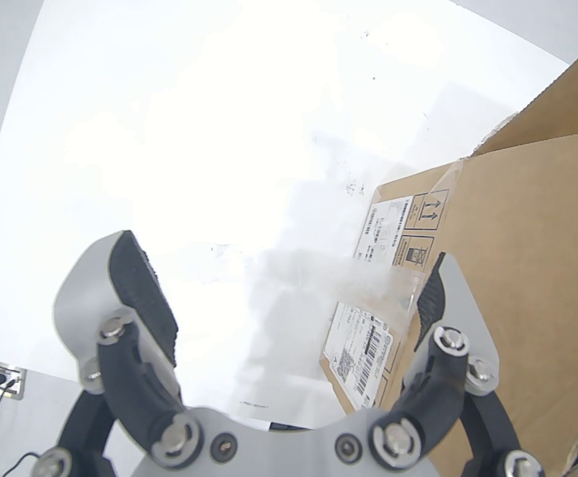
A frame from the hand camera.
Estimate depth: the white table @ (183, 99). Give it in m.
~0.33 metres
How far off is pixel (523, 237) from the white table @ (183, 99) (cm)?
~34 centimetres
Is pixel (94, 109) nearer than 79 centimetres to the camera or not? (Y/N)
Y
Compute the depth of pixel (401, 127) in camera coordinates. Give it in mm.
~368 millimetres
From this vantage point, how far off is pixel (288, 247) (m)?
~0.36 metres
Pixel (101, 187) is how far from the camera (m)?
~0.32 metres
